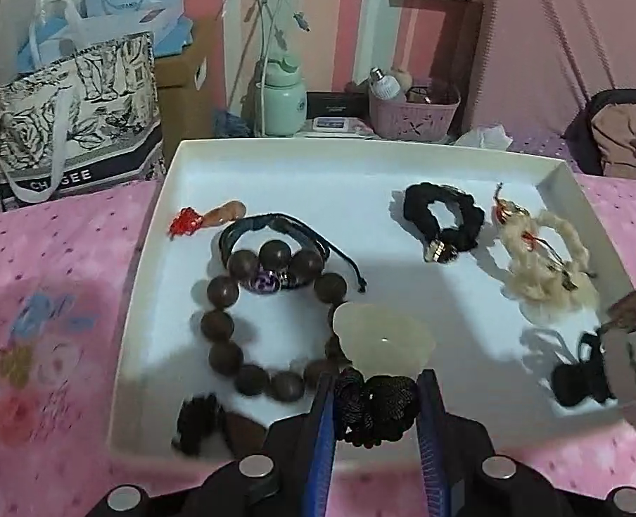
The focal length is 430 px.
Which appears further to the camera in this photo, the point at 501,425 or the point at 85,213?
the point at 85,213

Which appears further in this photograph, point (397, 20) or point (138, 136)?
point (397, 20)

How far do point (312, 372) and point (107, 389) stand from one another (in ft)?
0.39

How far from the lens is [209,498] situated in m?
0.07

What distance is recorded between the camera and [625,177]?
30.04 inches

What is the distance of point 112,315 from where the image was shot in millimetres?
254

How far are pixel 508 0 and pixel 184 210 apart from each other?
2.513 feet

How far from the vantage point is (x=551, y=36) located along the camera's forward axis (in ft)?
2.43

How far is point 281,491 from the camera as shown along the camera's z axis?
0.235ft

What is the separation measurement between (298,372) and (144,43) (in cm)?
49.8

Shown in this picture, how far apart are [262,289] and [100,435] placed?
0.13 meters

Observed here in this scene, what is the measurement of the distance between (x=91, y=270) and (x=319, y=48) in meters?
0.78

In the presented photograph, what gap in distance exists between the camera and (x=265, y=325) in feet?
0.85

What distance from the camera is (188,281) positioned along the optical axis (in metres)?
0.28

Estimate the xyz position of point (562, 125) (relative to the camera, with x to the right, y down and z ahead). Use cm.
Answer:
(57.2, -32.7, 88.6)

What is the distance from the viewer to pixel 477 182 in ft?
1.16

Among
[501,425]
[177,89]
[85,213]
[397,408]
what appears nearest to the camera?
[397,408]

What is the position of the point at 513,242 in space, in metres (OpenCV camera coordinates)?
(0.131, -0.012, 0.274)

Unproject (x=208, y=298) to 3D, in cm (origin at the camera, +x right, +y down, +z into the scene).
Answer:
(-6.3, 2.2, 24.4)

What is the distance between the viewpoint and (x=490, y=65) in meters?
0.78

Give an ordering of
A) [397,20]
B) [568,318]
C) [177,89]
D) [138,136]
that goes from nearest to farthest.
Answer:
[568,318] < [138,136] < [177,89] < [397,20]

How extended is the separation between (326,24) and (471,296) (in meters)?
0.77
